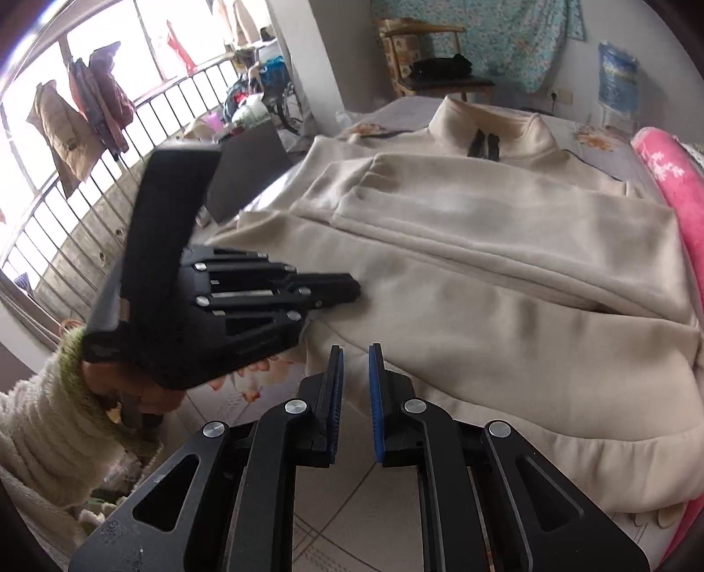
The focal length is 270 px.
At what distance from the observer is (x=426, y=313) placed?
171mm

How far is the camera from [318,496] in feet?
0.42

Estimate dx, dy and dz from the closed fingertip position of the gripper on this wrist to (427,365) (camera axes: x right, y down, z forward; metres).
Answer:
(0.038, 0.007, 0.018)

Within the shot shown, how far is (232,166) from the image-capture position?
1196 millimetres

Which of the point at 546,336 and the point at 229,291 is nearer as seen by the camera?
the point at 546,336

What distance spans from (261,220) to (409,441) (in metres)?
0.28

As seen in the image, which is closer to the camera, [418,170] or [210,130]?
[418,170]

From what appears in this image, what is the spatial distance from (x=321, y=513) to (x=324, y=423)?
107mm

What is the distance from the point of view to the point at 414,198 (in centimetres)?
25.8

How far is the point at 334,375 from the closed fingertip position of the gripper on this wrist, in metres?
0.03

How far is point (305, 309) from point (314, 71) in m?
1.67

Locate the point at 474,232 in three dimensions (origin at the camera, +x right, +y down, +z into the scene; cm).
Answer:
(9.6, -4.7, 20.8)

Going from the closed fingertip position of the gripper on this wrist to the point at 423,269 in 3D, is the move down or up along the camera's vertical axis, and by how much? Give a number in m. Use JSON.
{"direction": "up", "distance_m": 0.051}

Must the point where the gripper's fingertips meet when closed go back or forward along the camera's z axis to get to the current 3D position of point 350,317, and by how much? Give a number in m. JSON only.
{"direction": "forward", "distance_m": 0.056}

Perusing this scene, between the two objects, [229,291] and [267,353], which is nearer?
[267,353]

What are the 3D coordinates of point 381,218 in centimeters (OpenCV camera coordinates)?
(1.9, -6.2, 23.2)

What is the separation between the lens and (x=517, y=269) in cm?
16.1

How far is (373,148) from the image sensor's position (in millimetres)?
360

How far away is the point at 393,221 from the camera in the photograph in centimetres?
22.6

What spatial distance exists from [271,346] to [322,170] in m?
0.28

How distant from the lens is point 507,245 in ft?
0.59

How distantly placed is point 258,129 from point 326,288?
1.33 metres

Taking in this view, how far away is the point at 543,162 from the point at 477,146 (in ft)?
0.30

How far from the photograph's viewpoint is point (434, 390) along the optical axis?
0.465 ft

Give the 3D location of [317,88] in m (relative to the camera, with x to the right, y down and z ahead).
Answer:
(-0.254, -1.216, 1.290)

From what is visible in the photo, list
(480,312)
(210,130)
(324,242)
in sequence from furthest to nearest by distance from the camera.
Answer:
(210,130)
(324,242)
(480,312)

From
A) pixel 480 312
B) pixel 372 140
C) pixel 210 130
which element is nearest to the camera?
pixel 480 312
